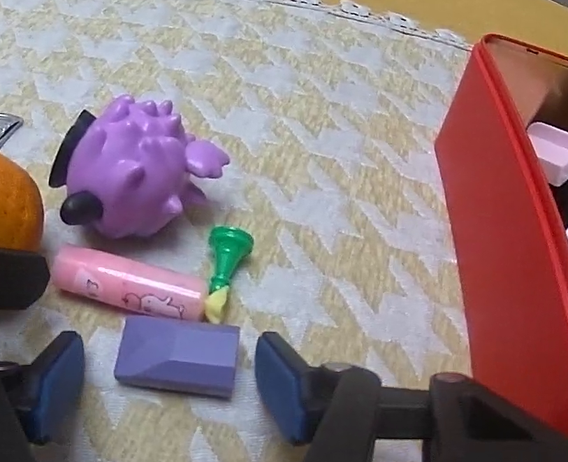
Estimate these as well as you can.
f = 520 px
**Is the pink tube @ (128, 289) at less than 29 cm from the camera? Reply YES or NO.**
YES

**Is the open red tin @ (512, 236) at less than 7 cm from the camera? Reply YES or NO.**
NO

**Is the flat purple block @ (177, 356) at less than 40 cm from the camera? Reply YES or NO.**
YES

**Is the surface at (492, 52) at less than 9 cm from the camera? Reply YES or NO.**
NO

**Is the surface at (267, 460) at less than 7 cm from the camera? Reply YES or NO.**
NO

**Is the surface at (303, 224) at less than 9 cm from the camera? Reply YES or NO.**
NO

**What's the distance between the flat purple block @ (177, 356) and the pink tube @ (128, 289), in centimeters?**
3.0 cm

